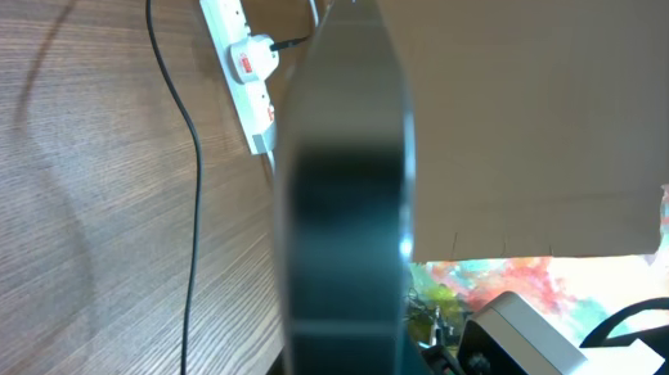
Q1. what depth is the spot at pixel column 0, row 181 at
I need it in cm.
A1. About 27.2 centimeters.

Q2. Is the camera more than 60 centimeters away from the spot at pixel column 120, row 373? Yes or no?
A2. No.

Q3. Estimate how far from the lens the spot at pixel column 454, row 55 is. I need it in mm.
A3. About 808 millimeters.

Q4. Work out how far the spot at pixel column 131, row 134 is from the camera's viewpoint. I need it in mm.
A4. About 372 millimeters.

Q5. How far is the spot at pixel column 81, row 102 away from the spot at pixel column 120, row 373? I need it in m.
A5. About 0.219 meters.

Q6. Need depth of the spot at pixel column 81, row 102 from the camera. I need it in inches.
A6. About 12.9 inches.

